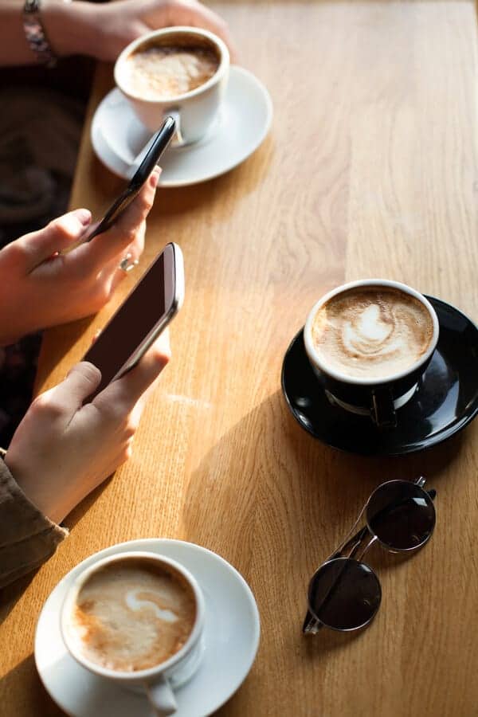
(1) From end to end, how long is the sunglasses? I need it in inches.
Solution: Around 5.0 inches
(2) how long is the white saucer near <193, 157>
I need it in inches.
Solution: Around 6.2 inches
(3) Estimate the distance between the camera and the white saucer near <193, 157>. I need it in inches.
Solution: Around 42.4 inches
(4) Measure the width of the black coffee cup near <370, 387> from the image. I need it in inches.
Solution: Around 3.8 inches
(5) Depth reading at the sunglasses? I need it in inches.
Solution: Around 32.0 inches
